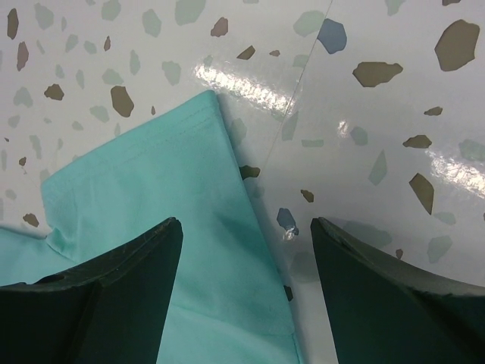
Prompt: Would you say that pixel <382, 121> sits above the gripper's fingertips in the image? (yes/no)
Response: Yes.

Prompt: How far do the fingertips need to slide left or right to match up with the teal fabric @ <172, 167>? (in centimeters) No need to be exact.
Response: 4 centimeters to the left, roughly.

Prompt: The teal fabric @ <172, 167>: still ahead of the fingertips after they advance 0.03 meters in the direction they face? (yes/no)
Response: Yes.

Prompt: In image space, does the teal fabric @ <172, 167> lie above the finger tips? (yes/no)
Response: Yes.

